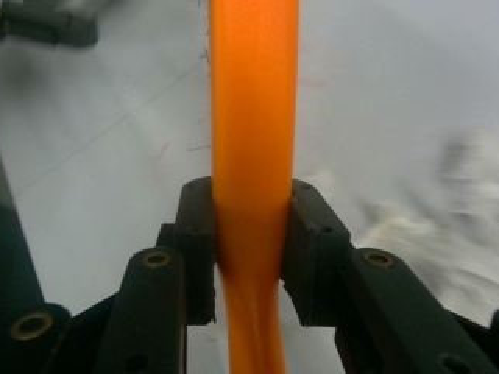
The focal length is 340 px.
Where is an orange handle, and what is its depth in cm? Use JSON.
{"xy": [251, 24], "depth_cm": 7.8}
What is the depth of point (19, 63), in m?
0.28
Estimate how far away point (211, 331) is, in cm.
18.7
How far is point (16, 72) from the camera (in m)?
0.28
